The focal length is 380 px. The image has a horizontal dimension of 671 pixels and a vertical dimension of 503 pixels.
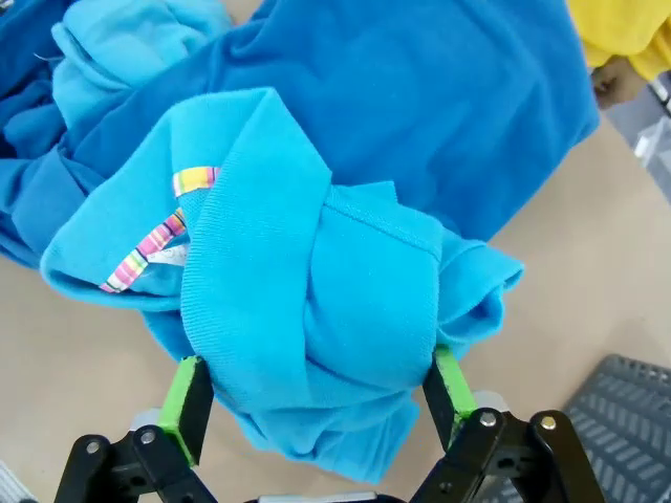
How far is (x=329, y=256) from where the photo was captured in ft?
0.448

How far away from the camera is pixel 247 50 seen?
156mm

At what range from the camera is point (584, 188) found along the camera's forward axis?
23.0 cm

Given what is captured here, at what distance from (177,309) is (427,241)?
0.113 metres

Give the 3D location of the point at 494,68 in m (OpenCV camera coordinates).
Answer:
(0.071, -0.087, 0.147)

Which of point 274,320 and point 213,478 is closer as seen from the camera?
point 274,320

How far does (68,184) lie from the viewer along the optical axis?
14.5 cm

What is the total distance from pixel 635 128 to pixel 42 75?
1.709 metres

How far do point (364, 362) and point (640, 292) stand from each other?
0.828ft

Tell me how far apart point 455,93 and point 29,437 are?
0.409 metres

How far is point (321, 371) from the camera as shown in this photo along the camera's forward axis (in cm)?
13.5

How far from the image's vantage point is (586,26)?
0.885 ft

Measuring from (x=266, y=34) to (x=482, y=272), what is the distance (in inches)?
5.49

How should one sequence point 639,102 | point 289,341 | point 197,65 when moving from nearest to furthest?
point 289,341 < point 197,65 < point 639,102

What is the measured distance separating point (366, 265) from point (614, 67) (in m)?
0.447

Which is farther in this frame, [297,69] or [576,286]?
[576,286]

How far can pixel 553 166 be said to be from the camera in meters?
0.171

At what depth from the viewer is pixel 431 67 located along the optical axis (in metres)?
0.148

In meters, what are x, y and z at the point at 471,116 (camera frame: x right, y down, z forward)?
(0.060, -0.065, 0.154)

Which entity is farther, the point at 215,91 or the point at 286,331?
the point at 215,91

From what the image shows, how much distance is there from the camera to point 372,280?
0.435 feet

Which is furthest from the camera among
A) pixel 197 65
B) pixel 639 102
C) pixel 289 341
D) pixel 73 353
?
pixel 639 102

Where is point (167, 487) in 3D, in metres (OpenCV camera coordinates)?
(-0.039, 0.052, 0.071)
